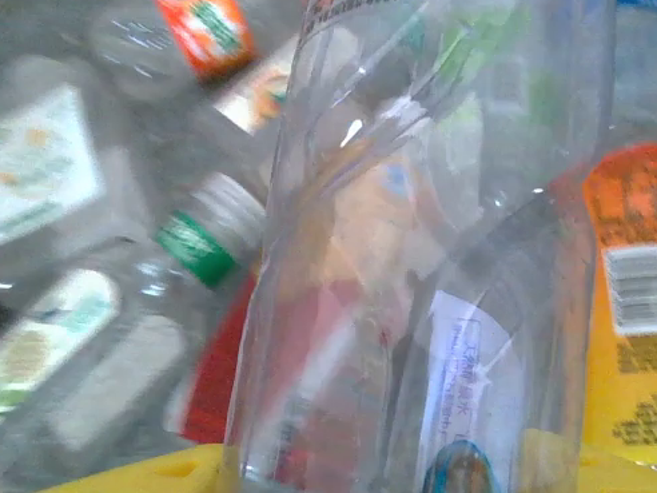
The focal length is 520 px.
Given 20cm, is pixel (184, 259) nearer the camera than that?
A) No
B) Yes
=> A)
